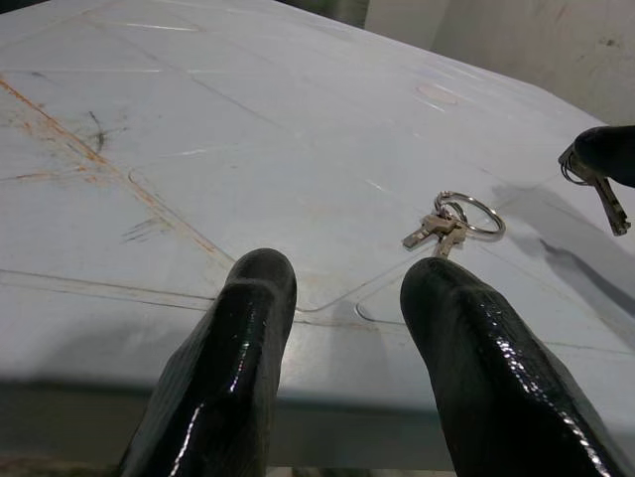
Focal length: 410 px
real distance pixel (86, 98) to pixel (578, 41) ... 104.4 centimetres.
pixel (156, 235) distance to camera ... 14.8 centimetres.
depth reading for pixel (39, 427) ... 10.6 centimetres.
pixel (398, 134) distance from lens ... 31.4 centimetres.
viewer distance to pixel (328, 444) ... 12.6 centimetres.
